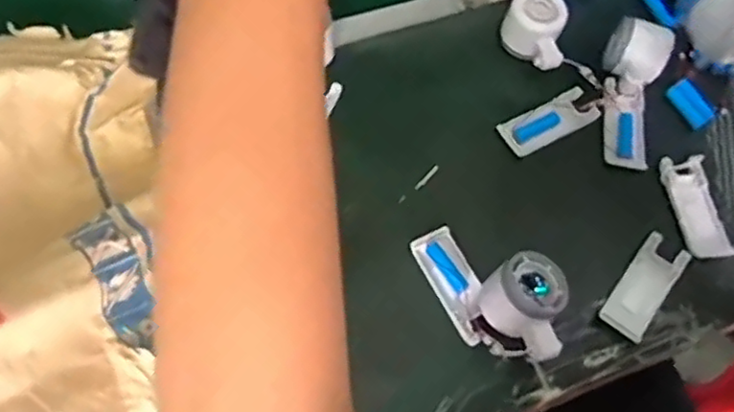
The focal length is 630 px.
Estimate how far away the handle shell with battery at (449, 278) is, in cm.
55.6
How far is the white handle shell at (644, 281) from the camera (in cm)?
56.4
